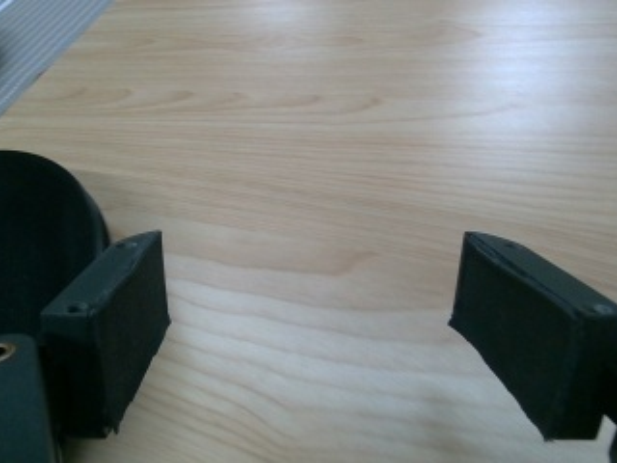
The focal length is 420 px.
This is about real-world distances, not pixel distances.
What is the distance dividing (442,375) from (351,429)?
0.034m

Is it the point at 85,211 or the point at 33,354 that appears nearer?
the point at 33,354

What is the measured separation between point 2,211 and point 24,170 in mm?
24

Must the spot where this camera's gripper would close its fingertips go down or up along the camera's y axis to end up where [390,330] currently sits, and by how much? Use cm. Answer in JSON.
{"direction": "down", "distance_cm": 2.9}

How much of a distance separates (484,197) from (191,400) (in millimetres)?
140

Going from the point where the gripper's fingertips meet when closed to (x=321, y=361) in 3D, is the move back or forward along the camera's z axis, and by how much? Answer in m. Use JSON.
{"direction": "forward", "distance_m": 0.037}

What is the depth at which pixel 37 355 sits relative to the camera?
59 millimetres

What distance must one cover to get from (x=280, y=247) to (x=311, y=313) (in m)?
0.034

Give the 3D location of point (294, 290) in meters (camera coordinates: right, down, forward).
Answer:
(-0.006, 0.024, 0.168)

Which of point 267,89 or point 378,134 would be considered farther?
point 267,89

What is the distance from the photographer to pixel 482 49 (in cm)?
23.6

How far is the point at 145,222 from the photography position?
0.203 meters

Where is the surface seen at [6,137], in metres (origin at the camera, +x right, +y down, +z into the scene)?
(-0.207, -0.064, 0.271)

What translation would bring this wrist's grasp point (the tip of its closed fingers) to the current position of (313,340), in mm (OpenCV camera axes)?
(1, 34, 42)

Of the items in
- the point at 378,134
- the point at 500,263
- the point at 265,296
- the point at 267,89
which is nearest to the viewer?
the point at 500,263

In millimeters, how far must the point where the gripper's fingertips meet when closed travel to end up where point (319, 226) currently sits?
72

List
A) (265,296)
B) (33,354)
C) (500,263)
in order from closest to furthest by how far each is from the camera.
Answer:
1. (33,354)
2. (500,263)
3. (265,296)

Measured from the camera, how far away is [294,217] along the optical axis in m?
0.190

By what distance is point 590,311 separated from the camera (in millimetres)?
67

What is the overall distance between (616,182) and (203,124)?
0.199 metres

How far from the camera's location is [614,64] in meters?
0.212

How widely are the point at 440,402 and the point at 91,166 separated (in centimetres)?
21.7

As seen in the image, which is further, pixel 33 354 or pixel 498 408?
pixel 498 408

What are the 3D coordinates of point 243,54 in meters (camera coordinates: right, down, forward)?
(-0.044, -0.118, 0.278)

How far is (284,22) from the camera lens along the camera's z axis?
29.3cm

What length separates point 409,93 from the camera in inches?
8.87

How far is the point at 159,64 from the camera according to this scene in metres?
0.291
